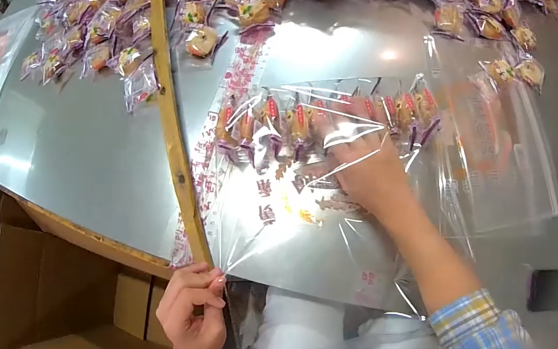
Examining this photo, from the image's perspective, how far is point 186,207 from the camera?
1.548ft

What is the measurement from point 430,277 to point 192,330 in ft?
0.91

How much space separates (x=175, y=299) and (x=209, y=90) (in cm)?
37.8

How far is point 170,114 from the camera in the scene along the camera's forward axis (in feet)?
1.63

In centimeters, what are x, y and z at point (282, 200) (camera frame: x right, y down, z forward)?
(0.5, 3.8, 47.6)

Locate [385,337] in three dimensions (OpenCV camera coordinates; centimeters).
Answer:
(18.0, 29.0, 48.8)

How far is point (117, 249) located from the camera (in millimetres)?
499

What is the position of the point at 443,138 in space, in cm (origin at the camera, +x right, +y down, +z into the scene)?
(27.7, -6.4, 48.7)

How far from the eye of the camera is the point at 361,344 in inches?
20.07

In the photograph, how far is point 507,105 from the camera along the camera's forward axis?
49.5 cm

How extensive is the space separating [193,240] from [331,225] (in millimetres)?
210

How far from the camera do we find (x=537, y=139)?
0.47 m

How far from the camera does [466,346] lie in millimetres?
244

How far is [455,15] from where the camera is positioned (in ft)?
1.67

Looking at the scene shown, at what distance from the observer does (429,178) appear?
1.551ft
